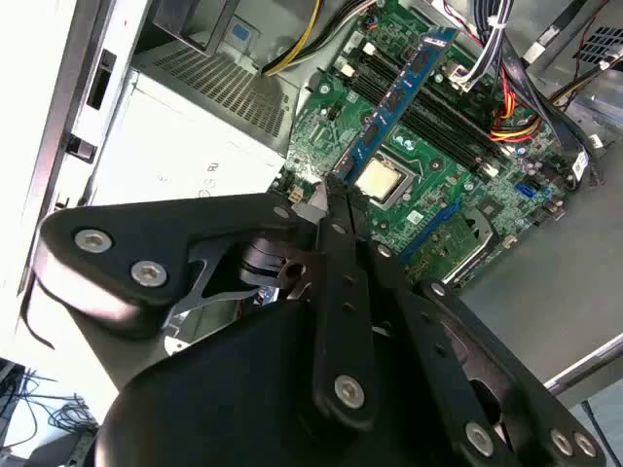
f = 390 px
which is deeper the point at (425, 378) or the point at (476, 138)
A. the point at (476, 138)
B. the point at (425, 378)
A
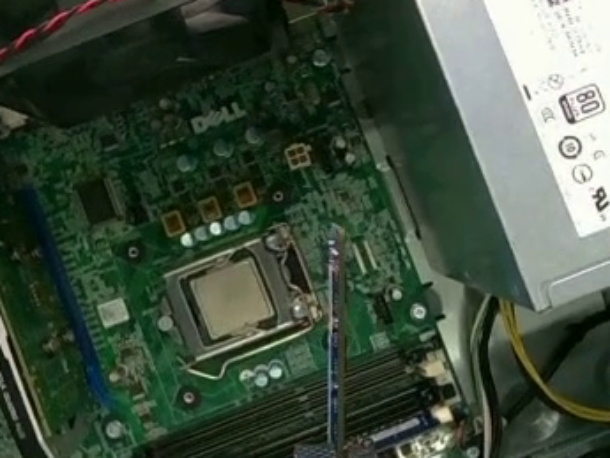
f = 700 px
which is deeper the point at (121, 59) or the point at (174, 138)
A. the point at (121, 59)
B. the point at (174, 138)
B
